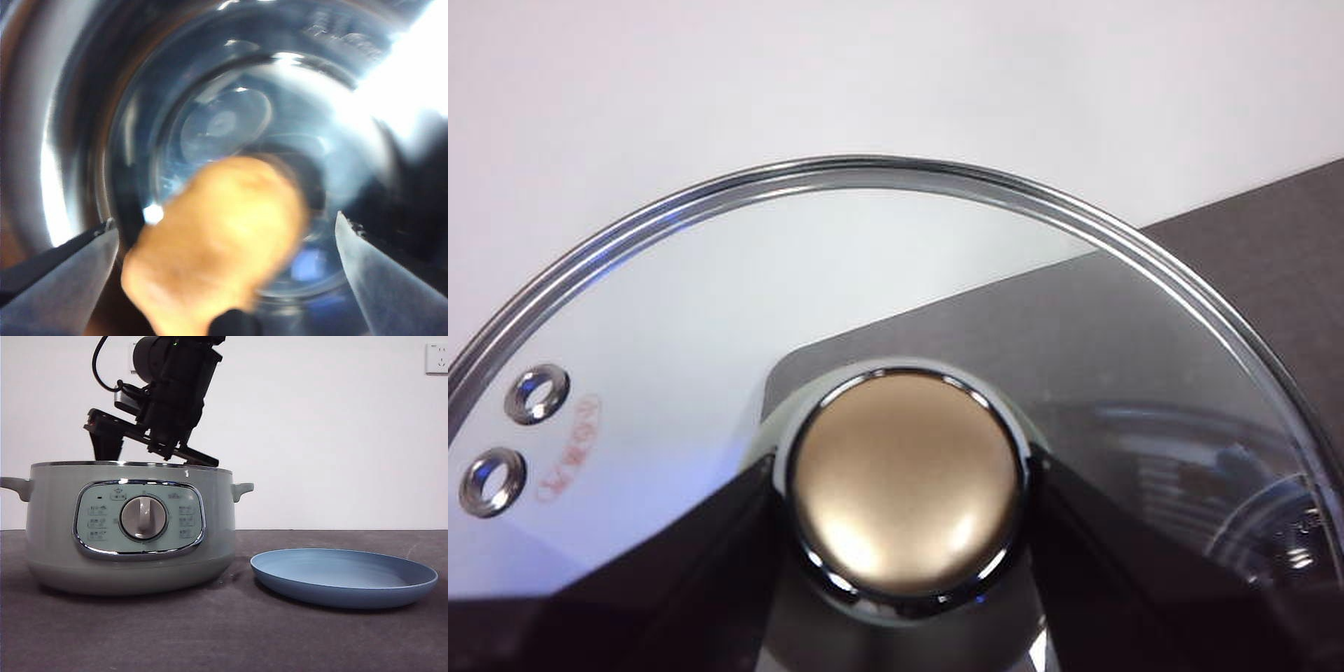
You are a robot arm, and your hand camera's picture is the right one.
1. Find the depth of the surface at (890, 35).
Looks like 0.688 metres.
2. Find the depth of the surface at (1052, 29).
Looks like 0.663 metres.
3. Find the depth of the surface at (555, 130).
Looks like 0.748 metres.
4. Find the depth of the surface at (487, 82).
Looks like 0.728 metres.
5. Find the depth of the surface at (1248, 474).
Looks like 0.185 metres.
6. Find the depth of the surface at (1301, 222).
Looks like 0.731 metres.
